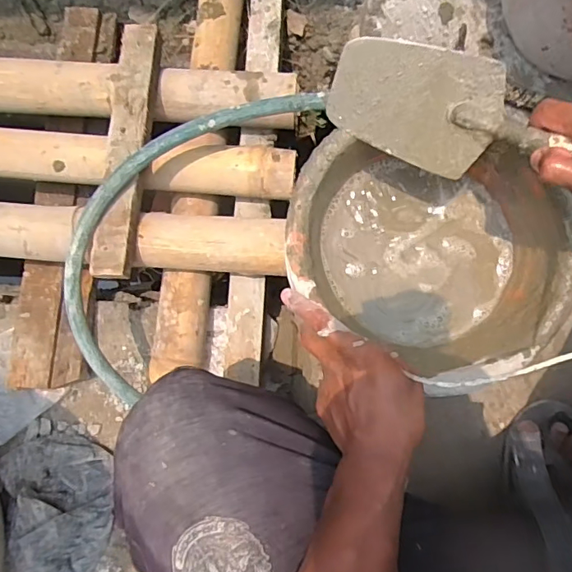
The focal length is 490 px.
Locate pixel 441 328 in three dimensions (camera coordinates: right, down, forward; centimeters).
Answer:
(15.8, 4.3, 49.6)

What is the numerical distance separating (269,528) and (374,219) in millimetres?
307

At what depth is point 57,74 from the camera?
2.058 feet

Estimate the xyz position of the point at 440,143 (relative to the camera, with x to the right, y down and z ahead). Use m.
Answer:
(0.131, -0.121, 0.414)

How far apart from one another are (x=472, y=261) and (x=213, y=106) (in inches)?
14.96

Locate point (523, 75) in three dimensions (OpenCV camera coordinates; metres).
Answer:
(0.280, -0.249, 0.575)

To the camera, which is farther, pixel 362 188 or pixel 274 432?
pixel 362 188

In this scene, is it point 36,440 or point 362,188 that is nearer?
point 362,188

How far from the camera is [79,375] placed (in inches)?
26.39

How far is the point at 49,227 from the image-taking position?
602mm

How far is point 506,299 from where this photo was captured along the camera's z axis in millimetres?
483

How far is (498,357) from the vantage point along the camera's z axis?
0.445 metres

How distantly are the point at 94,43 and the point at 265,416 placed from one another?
684 millimetres

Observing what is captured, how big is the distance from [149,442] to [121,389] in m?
0.220

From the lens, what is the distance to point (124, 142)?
0.586m

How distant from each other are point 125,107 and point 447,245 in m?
0.415

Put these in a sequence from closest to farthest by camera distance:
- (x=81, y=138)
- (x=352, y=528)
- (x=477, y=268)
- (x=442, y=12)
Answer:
1. (x=352, y=528)
2. (x=477, y=268)
3. (x=442, y=12)
4. (x=81, y=138)

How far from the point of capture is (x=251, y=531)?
0.347m

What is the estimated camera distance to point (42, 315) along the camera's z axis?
2.215 ft

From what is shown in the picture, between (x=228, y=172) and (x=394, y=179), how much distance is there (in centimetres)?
21.7

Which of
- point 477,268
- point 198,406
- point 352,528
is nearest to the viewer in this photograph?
point 352,528

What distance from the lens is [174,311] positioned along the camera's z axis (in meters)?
0.641

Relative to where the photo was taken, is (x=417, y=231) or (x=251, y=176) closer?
(x=417, y=231)
